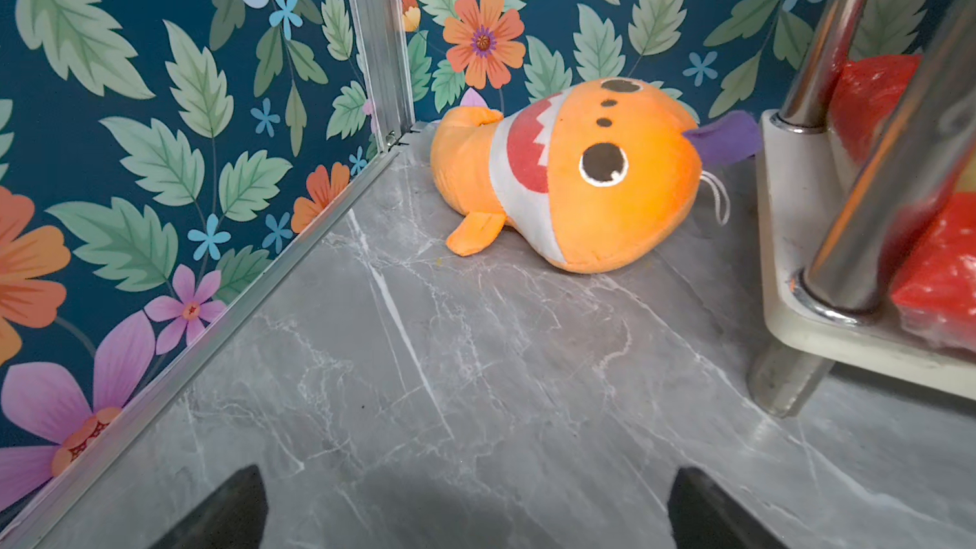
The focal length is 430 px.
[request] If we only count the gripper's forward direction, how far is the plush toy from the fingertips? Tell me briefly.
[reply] Roughly 6.2 in.
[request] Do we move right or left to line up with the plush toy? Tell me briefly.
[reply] Hmm, right.
